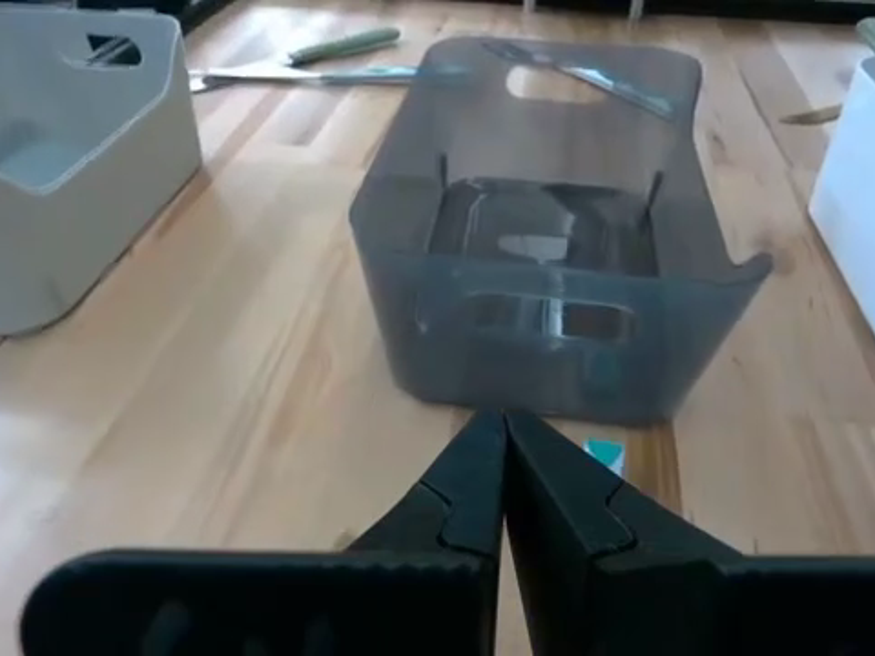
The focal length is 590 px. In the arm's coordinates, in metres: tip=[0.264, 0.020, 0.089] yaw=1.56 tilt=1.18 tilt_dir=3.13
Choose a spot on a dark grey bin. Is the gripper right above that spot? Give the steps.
Dark grey bin: pixel (562, 292)
Where the gripper would land: (489, 646)
Error right in the image ~ 0.023 m
Error up in the image ~ 0.076 m
Image right, in the arm's axes = (cos(yaw), sin(yaw)) = (cos(1.56), sin(1.56)) = (0.011, 1.000)
Image up, in the arm's axes = (-sin(yaw), cos(yaw)) = (-1.000, 0.011)
Move = error right * image right + error up * image up = 0.023 * (0.011, 1.000) + 0.076 * (-1.000, 0.011) = (-0.076, 0.024) m
New position = tip + move = (0.264, 0.020) + (-0.076, 0.024) = (0.188, 0.044) m
Distance to move = sqrt((-0.076)**2 + 0.024**2) = 0.080 m
Lined up (within 0.02 m)? 0.080 >= 0.02, so no
